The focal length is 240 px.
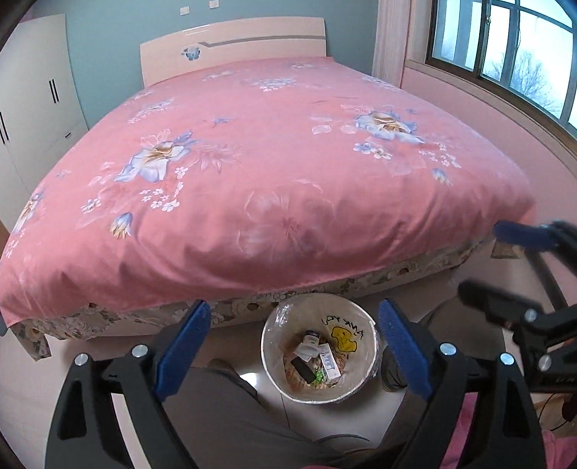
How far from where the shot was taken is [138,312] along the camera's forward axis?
1.280 feet

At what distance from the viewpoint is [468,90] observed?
1020mm

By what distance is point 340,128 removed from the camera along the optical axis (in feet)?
1.707

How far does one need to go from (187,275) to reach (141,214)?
5.35 inches

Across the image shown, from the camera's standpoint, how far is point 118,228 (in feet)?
1.047

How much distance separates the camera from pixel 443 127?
1.940 feet

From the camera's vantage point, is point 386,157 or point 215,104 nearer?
point 386,157

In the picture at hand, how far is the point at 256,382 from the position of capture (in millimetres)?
617

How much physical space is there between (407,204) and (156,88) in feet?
6.293

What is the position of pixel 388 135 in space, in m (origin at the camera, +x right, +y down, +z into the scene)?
(0.249, -0.249, 0.512)

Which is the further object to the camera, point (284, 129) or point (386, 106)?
point (386, 106)

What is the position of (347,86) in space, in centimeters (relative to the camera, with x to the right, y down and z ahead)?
(26.3, -67.3, 88.9)

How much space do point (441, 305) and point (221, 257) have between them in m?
0.411

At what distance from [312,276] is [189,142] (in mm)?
425

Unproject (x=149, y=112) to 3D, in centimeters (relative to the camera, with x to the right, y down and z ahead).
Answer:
(-63.3, -55.3, 82.4)

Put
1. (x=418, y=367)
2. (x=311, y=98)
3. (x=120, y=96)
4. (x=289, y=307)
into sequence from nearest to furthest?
(x=418, y=367) < (x=289, y=307) < (x=311, y=98) < (x=120, y=96)

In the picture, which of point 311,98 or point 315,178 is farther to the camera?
point 311,98

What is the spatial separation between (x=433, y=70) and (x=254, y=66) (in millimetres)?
1440

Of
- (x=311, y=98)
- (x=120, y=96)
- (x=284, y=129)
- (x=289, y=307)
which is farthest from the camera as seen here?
(x=120, y=96)

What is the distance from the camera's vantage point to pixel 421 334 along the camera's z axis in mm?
79

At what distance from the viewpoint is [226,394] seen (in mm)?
247

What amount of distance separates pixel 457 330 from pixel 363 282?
0.798 feet

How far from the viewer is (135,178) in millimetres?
421
